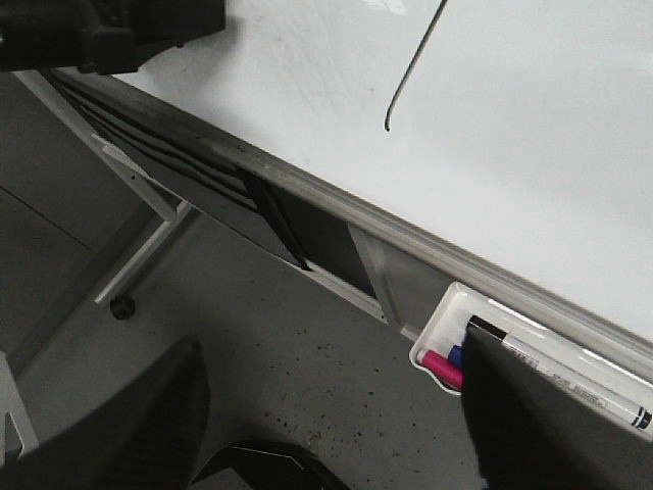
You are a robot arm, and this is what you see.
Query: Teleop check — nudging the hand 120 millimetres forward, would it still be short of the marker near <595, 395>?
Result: Yes.
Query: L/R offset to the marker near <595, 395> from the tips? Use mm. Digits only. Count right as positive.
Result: +202
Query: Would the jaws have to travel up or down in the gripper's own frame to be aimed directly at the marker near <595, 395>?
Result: down
